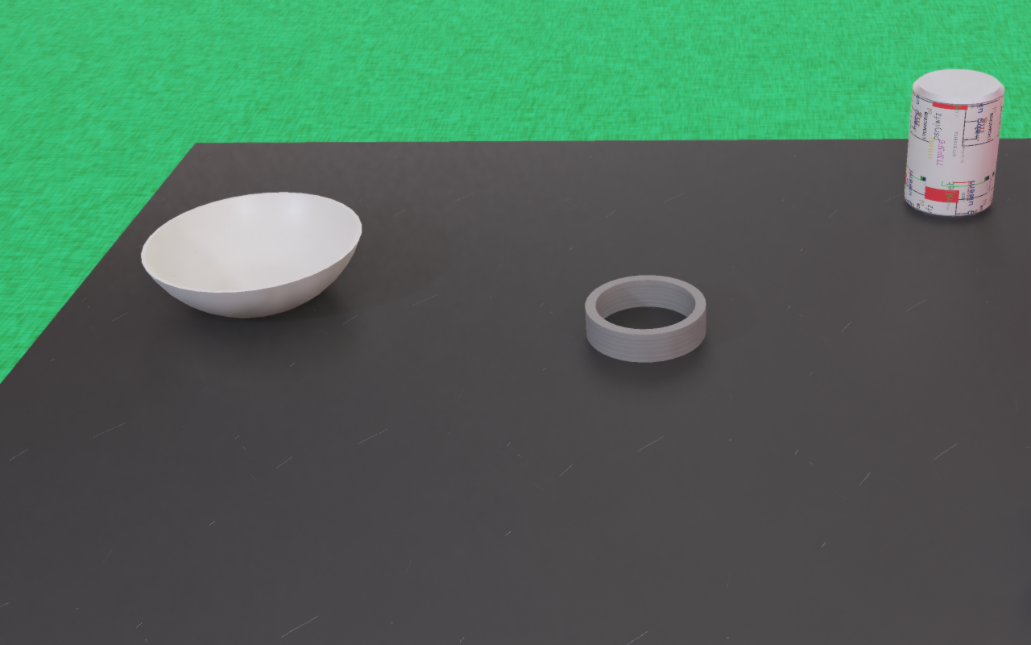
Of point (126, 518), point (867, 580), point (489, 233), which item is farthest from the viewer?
point (489, 233)

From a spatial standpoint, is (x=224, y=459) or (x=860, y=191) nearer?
(x=224, y=459)

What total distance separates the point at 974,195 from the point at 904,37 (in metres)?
2.904

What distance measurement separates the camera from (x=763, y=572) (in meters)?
0.861

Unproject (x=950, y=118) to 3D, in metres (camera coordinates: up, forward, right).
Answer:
(0.169, 1.194, 0.359)

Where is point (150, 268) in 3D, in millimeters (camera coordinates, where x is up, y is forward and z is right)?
(43, 1150, -291)

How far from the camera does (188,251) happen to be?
4.013 ft

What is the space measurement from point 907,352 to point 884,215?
0.228 m

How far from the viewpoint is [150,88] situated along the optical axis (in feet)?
13.131

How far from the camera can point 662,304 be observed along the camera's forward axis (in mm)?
1139

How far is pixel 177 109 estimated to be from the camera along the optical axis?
3.849 meters

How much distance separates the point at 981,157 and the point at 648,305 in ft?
1.046

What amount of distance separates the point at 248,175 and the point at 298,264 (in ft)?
0.724

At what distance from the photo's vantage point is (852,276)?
3.823 feet

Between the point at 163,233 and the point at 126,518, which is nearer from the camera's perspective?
the point at 126,518

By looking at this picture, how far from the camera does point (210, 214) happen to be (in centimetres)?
124.4

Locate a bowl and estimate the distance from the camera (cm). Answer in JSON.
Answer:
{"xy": [253, 252], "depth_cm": 124.7}

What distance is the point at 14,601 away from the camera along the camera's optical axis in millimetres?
881
